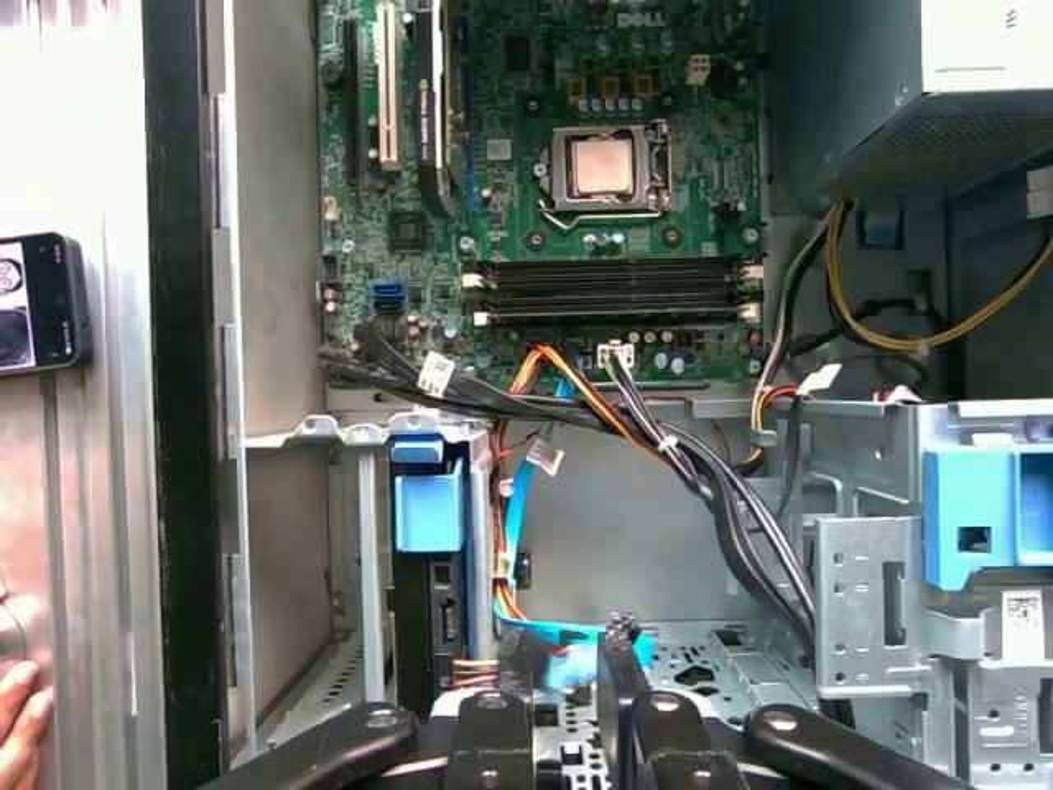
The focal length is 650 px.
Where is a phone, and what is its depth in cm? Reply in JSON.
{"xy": [37, 306], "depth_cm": 37.1}
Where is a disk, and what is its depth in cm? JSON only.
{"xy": [431, 570], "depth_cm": 22.8}
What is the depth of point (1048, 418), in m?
0.211
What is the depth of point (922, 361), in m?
0.307
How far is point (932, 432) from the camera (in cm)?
21.4
